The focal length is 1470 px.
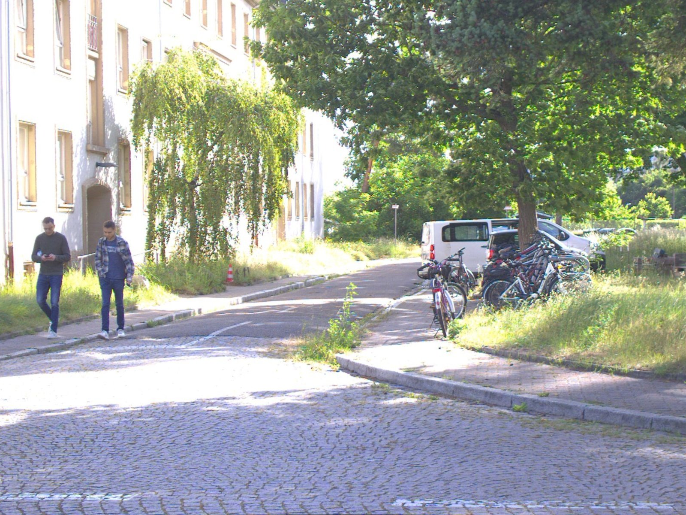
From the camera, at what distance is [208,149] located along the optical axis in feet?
140

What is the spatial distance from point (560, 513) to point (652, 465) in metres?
2.14

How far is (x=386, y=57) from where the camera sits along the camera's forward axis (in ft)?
103

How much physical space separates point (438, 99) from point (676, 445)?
72.2 ft

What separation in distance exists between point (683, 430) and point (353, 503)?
4225 mm

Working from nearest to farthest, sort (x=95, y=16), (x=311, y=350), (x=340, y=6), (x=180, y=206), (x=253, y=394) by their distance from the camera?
(x=253, y=394) → (x=311, y=350) → (x=340, y=6) → (x=95, y=16) → (x=180, y=206)

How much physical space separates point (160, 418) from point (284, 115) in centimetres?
3060

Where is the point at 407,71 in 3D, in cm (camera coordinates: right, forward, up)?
(136, 3114, 391)

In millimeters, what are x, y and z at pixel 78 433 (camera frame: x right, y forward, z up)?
(-2038, 11321, -1346)

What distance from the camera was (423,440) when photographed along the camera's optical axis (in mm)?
10907

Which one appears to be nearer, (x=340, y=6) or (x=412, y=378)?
(x=412, y=378)

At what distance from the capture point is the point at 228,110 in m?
42.2

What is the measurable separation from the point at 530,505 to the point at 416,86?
2334 centimetres

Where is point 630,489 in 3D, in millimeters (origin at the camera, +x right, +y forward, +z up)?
(1704, 8736, -1363)

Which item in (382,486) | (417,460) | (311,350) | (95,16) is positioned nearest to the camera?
(382,486)

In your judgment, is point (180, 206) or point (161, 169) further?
point (161, 169)

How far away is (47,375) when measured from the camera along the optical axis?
16313 mm

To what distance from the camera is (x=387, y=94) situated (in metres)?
30.6

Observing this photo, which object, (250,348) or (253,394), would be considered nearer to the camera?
(253,394)

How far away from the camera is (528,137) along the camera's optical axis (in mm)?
32444

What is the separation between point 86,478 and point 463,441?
2.99 m

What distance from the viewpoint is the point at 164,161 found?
4751 centimetres

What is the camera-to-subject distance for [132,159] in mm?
43499
